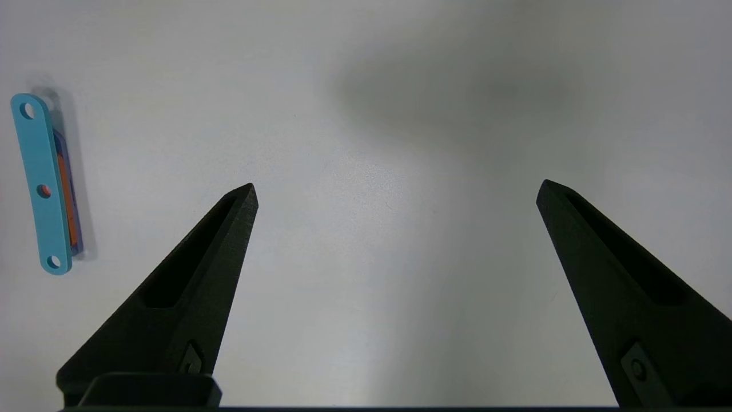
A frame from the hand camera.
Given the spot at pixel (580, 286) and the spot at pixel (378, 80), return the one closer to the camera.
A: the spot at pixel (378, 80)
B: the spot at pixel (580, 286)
B
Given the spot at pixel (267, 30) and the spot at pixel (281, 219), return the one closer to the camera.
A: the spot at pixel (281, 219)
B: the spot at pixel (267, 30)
B
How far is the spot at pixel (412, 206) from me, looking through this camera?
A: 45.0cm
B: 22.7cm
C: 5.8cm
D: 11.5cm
B
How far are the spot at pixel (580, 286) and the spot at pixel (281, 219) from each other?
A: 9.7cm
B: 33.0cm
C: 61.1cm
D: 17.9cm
D
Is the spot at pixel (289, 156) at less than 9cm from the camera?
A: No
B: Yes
A
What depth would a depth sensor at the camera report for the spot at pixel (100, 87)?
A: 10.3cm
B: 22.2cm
B
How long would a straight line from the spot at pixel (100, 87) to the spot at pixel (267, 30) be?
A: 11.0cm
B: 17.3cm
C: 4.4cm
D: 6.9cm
A
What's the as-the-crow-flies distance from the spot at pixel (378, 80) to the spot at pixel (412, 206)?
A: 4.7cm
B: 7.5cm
B
